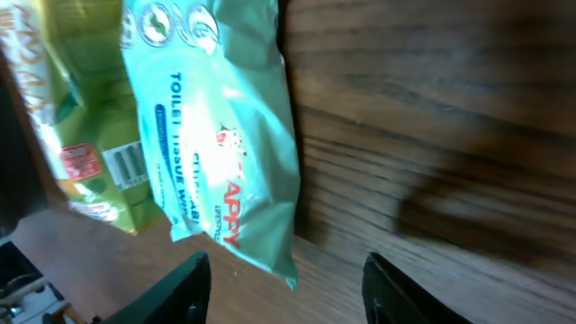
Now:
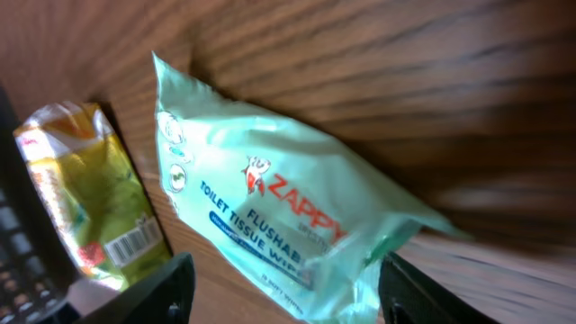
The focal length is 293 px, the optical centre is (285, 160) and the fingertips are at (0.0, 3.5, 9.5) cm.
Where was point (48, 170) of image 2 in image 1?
[20, 7]
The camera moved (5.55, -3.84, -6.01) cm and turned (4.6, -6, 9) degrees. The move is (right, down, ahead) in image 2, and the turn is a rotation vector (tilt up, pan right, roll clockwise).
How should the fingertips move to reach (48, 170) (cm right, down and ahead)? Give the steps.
Same point in image 1: (20, 7)
Lens distortion: small
Without the rotation = (20, 7) rotated by (-4.6, 6, -9) degrees = (62, 83)
Disparity in y = 83 - 170 = -87 px
Pixels from centre = 83 - 160 = -77 px
Depth = (focal length * move down - pixels from centre * move ahead) / disparity = (293 * (-3.84) - (-77) * (-6.01)) / (-87) = (-1125.12 - 462.77) / (-87) = -1587.89 / (-87) = 18.3 cm
Right of the camera: about -15.0 cm
Down from the camera: about 0.6 cm
From the fingertips = (right, down, depth) - fingertips = (-15.0, 0.6, 18.3) - (0.0, 3.5, 9.5) = (-15.0, -2.9, 8.8) cm
Between the fingers? no
